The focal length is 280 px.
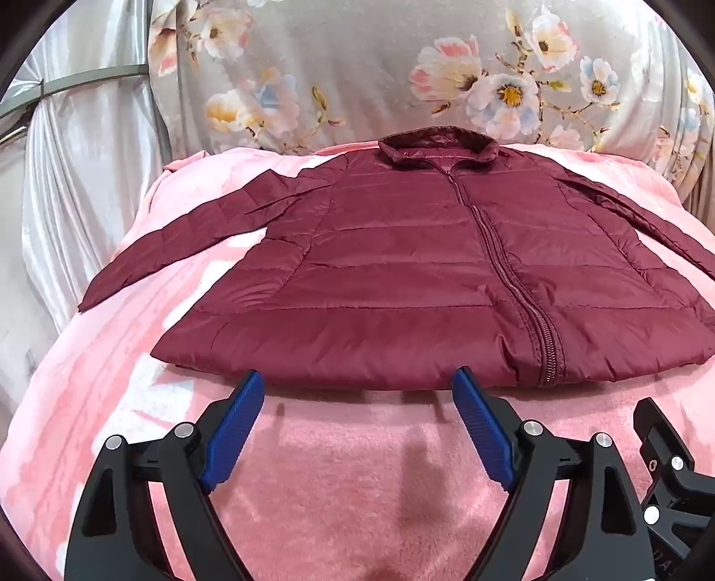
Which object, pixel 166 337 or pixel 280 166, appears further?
pixel 280 166

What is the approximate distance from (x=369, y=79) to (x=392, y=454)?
673 mm

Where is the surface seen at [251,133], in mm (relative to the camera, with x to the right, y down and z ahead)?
(-284, -440, 597)

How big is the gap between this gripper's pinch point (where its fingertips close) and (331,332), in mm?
28

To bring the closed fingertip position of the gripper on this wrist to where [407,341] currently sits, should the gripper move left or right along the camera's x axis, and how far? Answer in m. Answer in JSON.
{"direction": "right", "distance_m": 0.023}

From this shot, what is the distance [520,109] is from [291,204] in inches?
24.48

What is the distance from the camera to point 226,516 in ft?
0.309

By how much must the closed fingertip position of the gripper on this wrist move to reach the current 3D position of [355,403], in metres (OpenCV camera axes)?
(-0.002, 0.021, 0.012)

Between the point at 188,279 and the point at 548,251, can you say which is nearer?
the point at 548,251

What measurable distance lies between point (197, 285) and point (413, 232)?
223mm

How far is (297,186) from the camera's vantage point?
422mm

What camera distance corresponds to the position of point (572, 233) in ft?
0.724

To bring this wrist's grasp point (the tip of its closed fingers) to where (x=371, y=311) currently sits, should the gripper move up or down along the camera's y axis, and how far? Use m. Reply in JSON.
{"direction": "up", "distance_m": 0.028}

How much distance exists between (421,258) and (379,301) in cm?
6.7

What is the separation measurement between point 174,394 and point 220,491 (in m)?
0.083

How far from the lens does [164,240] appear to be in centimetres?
36.4

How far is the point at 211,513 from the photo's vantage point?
1.61 inches

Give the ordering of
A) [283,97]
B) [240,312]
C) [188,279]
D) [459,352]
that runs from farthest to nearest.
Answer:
[283,97]
[188,279]
[240,312]
[459,352]

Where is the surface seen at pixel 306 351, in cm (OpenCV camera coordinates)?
(-2.7, 2.6, 13.9)

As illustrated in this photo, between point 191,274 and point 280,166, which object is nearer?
point 191,274

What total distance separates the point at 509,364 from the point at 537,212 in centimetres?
24.2

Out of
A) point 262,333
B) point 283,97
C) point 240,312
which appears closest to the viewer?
point 262,333

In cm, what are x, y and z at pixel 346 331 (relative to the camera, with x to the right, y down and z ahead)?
(-0.7, 1.6, 14.6)

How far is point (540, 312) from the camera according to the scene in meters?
0.133

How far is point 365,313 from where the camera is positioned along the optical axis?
159 mm

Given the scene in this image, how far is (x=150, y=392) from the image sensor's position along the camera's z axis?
0.157 metres

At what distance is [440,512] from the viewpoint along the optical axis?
91mm
